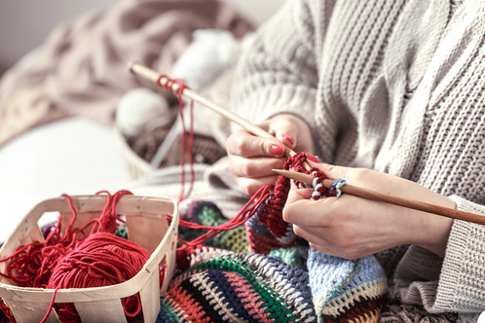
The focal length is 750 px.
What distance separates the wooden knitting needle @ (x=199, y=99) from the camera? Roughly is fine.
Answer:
Estimated at 30 inches.
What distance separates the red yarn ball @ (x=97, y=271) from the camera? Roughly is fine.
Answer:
Estimated at 24 inches.
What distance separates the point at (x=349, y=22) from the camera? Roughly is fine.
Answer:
Estimated at 29 inches.
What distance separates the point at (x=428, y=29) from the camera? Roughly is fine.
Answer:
Estimated at 28 inches.
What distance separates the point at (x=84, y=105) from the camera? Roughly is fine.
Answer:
Estimated at 50 inches.
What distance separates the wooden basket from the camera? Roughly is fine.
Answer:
Estimated at 23 inches.
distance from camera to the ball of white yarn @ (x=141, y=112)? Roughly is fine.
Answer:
44 inches.
